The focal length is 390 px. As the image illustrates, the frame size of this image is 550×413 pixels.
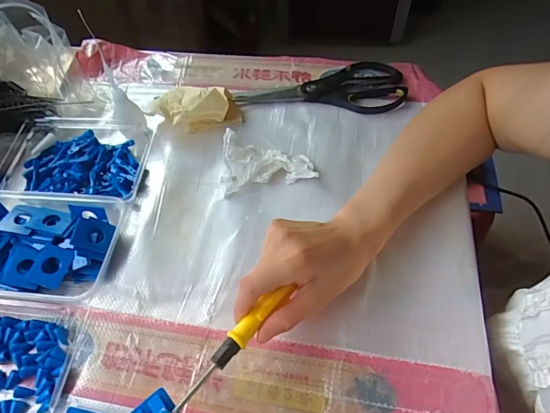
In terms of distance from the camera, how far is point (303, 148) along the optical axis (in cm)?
47.1

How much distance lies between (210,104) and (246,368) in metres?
0.297

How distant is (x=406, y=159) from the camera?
396mm

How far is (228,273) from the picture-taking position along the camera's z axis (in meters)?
0.384

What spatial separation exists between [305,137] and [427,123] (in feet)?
0.458

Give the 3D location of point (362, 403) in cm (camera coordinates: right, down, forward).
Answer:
(6.9, 15.7, 31.5)

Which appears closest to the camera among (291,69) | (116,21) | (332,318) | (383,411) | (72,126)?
(383,411)

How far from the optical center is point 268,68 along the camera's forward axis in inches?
22.19

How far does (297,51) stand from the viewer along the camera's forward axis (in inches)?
93.36

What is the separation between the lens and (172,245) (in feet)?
1.323

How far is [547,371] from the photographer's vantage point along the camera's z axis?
12.06 inches

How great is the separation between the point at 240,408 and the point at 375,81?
43.0 cm

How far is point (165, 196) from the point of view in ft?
1.424

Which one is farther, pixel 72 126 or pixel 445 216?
pixel 72 126

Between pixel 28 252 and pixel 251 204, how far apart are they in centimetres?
23.2

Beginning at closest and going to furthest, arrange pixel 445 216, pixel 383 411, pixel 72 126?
pixel 383 411 < pixel 445 216 < pixel 72 126

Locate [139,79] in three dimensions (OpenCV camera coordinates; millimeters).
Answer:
(-201, -188, 565)

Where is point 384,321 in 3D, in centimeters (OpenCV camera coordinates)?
(9.7, 10.2, 35.2)

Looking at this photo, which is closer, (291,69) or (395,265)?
(395,265)

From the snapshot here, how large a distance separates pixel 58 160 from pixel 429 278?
43.2 centimetres

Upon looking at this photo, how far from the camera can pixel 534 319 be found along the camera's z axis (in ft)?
1.079

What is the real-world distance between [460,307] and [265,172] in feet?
0.772

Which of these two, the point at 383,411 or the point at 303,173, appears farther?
the point at 303,173
